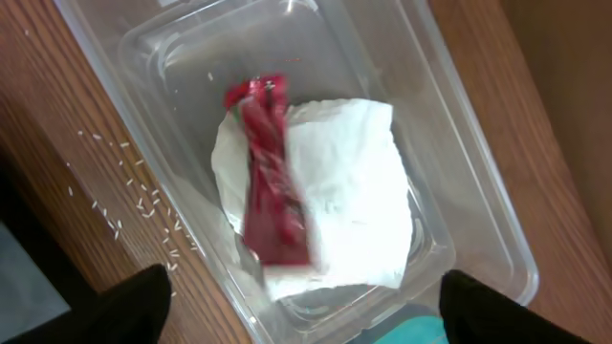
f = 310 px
the red wrapper seen at column 255, row 100 camera range ... 21.7 centimeters.
the red wrapper seen at column 255, row 100 left or right of hand ... Left.
